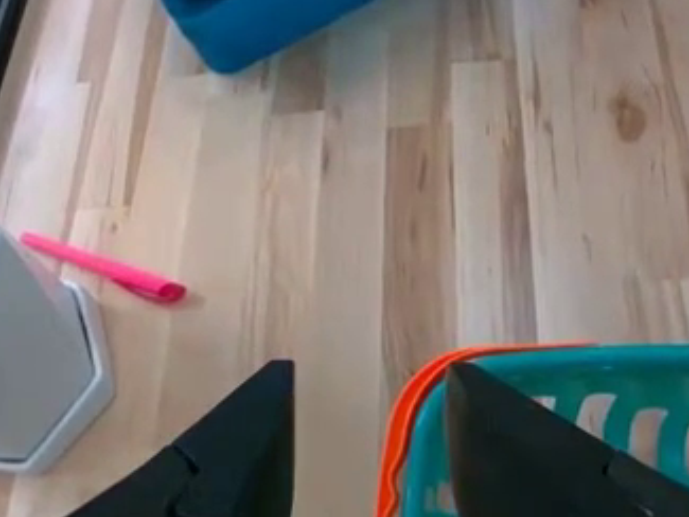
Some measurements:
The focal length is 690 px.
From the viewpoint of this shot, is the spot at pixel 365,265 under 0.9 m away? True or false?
true
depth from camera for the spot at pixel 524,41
47.9 cm
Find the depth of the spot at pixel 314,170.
46.3 cm
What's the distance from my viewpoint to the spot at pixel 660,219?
40.4 cm
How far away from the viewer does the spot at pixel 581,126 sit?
44.1 cm
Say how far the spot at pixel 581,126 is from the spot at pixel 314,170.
17.3 cm
